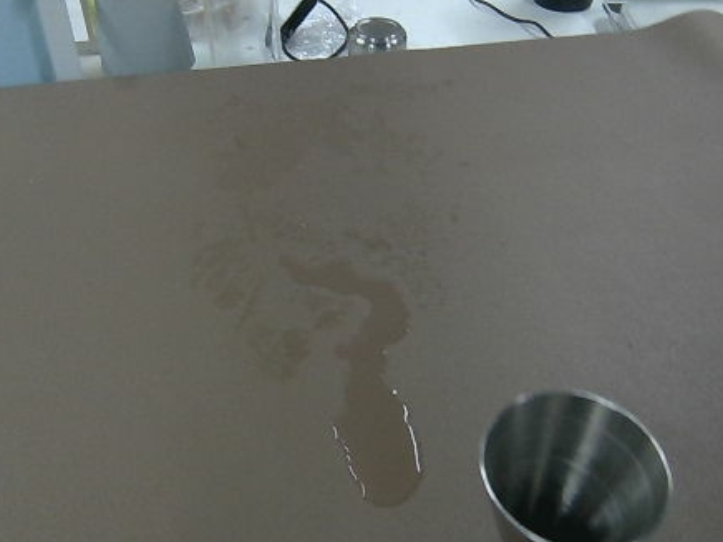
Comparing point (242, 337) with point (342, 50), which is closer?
point (242, 337)

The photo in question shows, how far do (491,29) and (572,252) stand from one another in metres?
0.511

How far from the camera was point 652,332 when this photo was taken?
0.386 m

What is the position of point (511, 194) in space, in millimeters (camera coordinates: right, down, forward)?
(90, -46, 469)

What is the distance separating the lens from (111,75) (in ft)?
1.994

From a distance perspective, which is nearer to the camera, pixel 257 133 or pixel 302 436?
pixel 302 436

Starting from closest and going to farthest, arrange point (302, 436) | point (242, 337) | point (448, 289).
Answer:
point (302, 436), point (242, 337), point (448, 289)

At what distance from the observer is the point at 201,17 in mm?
644

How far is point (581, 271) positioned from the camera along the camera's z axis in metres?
0.419

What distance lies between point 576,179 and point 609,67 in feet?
0.500

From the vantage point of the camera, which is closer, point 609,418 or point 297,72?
point 609,418

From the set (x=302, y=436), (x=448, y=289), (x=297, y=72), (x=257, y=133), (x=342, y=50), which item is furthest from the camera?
(x=342, y=50)

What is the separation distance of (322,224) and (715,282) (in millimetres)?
216

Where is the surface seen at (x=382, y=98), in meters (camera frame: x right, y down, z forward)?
(0.014, -0.121, 0.548)

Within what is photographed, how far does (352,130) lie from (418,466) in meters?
0.264

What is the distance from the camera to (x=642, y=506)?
197 mm

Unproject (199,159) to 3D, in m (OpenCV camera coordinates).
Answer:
(-0.102, -0.070, 0.490)

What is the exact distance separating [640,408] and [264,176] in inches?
10.09

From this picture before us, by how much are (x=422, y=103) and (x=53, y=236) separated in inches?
10.29

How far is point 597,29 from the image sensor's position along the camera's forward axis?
34.25 inches

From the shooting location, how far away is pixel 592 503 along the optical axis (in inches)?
8.55

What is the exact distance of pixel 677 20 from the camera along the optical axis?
631 mm

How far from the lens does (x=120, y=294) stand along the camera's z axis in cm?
40.0
